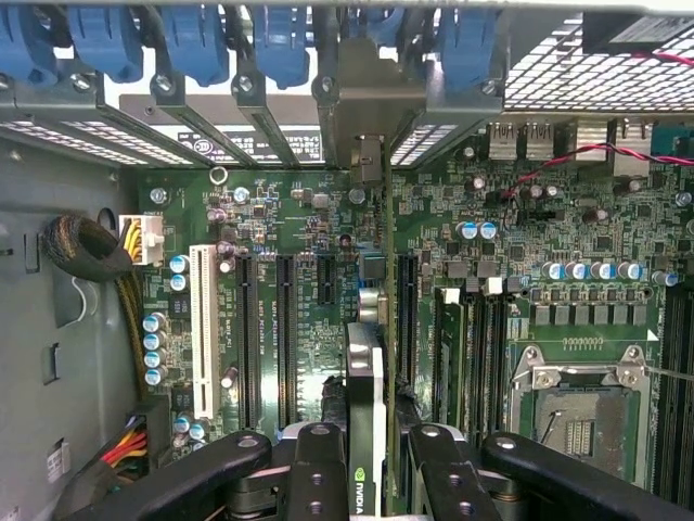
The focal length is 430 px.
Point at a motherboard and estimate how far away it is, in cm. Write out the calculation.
Pixel: (536, 297)
Edge pixels: (145, 285), (667, 319)
Apparent span = sqrt((667 - 145)^2 + (319 - 285)^2) = 523 px
Actual span: about 27.6 cm
Distance from the camera = focal length * actual span / apparent span = 430 * 27.6 / 523 = 22.7 cm
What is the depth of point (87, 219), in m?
0.173
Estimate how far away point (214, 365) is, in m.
0.213
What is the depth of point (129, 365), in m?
0.216
